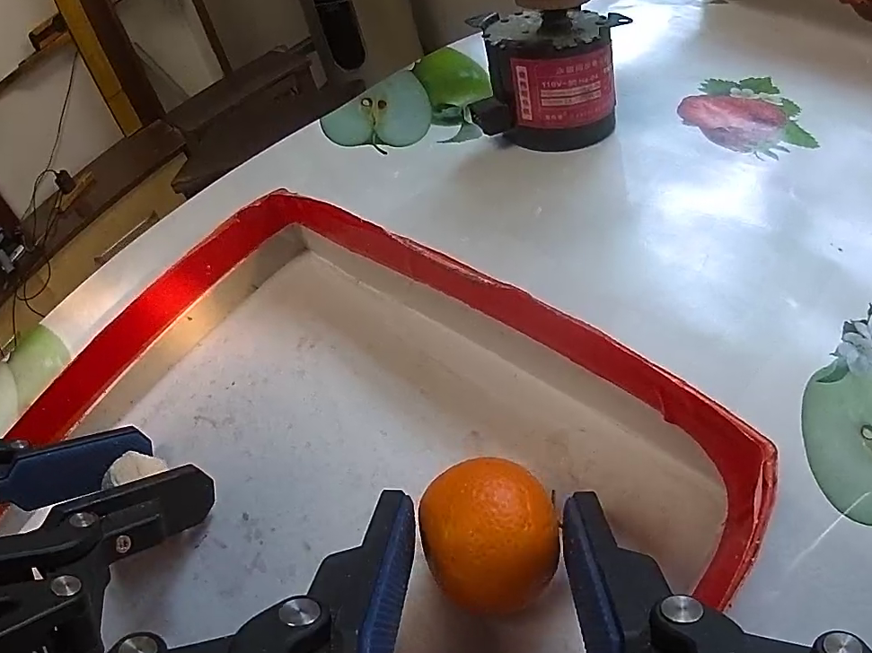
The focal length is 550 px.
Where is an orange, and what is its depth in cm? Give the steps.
Position in the image: (487, 518)
Edge pixels: (424, 550), (556, 521)
Size in pixels = √((556 - 424)² + (550 - 521)²) = 135 px
Actual size ≈ 2.7 cm
Distance = focal length × actual size / size in pixels = 550 × 2.7 / 135 = 11.0 cm
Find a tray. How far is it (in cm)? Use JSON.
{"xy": [322, 360], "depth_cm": 18.4}
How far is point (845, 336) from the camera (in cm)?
15.6
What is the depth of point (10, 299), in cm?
114.4
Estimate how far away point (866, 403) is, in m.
0.141
